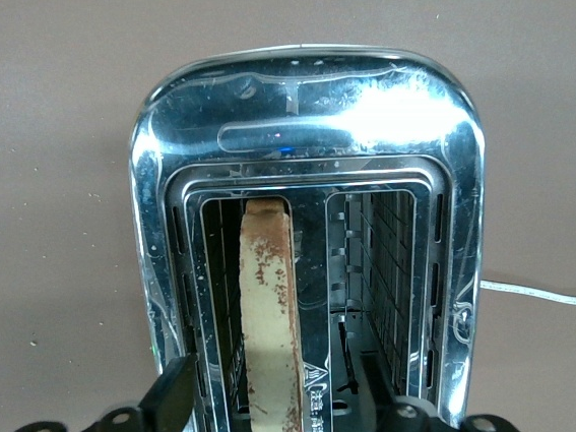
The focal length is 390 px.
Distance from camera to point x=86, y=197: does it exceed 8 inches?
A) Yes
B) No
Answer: A
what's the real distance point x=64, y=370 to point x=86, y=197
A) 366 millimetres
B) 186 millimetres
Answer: B
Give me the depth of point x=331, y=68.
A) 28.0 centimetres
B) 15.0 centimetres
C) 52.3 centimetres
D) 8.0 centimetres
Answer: B
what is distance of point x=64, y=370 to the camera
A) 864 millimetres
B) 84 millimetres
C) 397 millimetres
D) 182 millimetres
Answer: C
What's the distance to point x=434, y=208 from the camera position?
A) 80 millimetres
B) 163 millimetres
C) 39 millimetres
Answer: B
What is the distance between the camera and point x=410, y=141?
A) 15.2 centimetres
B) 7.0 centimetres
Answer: A
